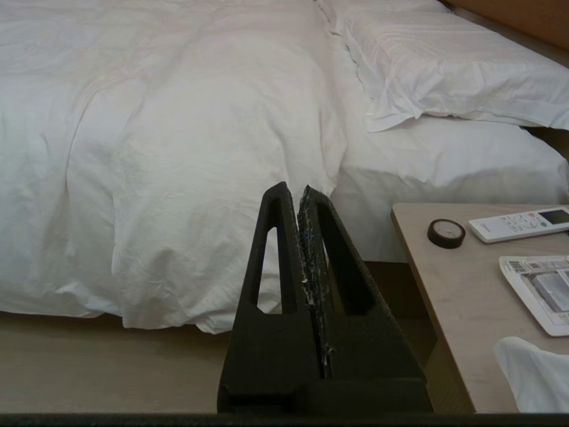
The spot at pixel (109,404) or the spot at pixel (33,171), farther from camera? The spot at pixel (109,404).
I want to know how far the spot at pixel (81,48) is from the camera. 40.8 inches.
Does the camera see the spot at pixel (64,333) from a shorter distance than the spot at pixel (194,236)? Nope.
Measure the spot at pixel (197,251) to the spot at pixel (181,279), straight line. 2.3 inches.
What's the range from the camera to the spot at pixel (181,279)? 25.7 inches.
